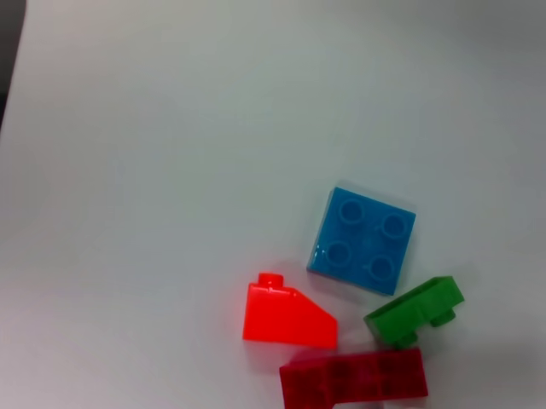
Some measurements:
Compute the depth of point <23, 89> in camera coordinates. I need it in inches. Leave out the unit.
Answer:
7.7
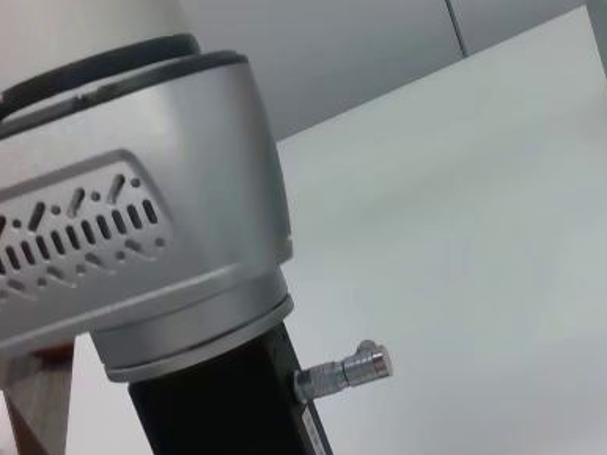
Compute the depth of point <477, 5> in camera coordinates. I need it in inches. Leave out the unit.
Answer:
31.8
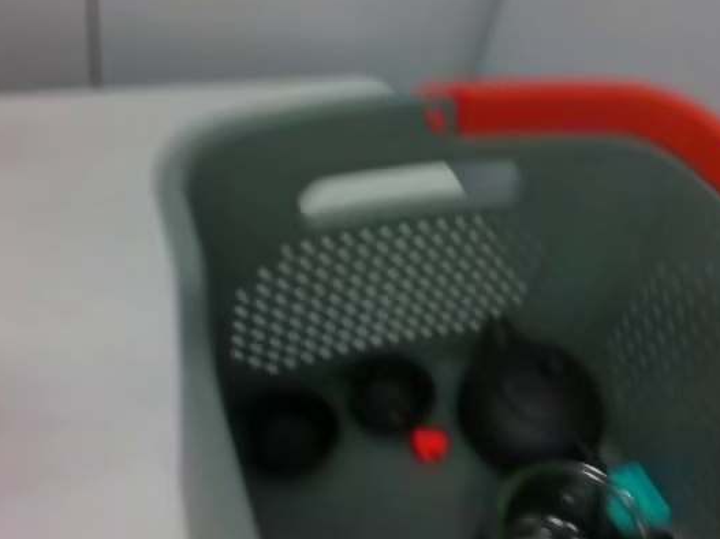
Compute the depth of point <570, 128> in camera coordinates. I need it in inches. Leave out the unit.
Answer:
15.2
